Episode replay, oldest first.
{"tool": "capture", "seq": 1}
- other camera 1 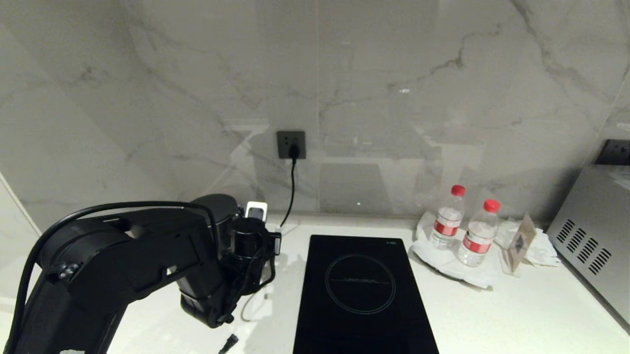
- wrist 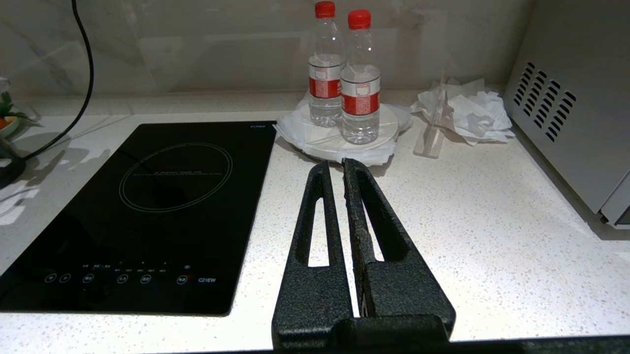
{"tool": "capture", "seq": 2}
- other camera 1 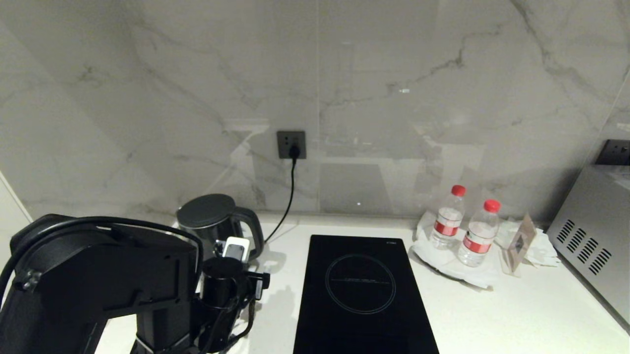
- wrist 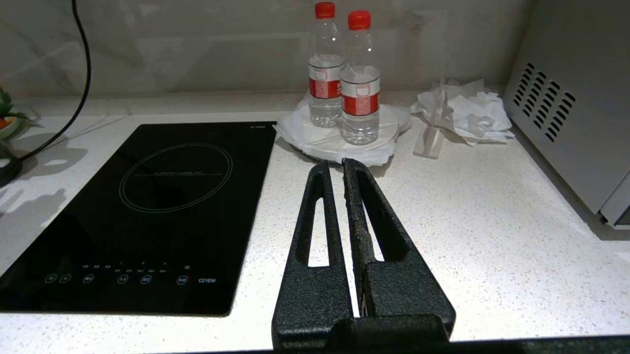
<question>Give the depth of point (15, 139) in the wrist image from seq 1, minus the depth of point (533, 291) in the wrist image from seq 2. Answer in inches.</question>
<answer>12.6 in.</answer>
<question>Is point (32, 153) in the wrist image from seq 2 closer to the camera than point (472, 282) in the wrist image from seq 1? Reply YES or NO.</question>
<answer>NO.</answer>
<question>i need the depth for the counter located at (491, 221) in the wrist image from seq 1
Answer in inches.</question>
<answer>Approx. 17.4 in.</answer>
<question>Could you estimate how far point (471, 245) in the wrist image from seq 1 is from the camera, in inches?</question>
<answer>Approx. 16.3 in.</answer>
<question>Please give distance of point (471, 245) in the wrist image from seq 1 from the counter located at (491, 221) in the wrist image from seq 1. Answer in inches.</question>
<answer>Approx. 2.3 in.</answer>
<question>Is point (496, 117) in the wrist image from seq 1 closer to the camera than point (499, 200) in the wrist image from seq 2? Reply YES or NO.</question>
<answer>NO.</answer>
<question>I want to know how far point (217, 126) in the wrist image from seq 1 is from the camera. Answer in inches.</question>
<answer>Approx. 26.4 in.</answer>
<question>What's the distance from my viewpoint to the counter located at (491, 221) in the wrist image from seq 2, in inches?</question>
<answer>Approx. 17.5 in.</answer>
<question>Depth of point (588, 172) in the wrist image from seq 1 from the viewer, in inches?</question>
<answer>Approx. 16.9 in.</answer>
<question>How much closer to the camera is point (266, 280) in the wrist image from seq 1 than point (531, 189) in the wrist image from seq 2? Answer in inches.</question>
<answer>3.9 in.</answer>
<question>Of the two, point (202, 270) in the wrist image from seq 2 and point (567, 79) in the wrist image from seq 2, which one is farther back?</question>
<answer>Point (567, 79) in the wrist image from seq 2.</answer>
